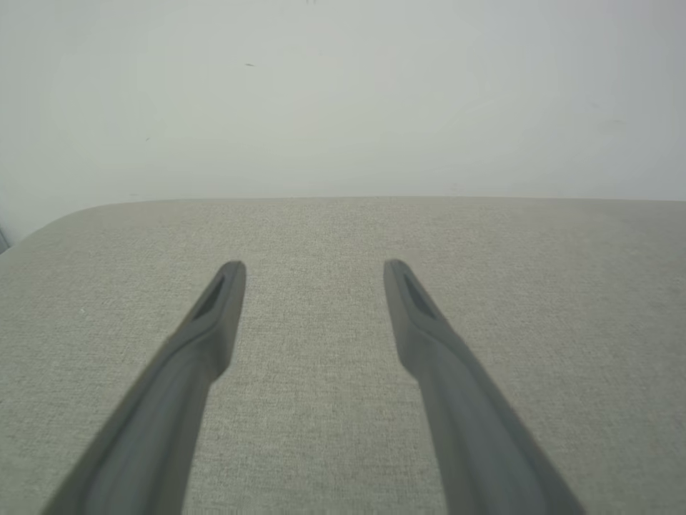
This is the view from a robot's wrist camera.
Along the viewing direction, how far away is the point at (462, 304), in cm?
About 28.6 centimeters from the camera.
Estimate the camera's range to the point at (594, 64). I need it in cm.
The point at (594, 64) sits about 57.9 centimeters away.
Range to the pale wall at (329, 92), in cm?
Looks like 59.7 centimeters.
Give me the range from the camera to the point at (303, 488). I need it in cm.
Roughly 18.2 centimeters.
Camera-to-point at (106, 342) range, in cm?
It's about 25.3 centimeters away.
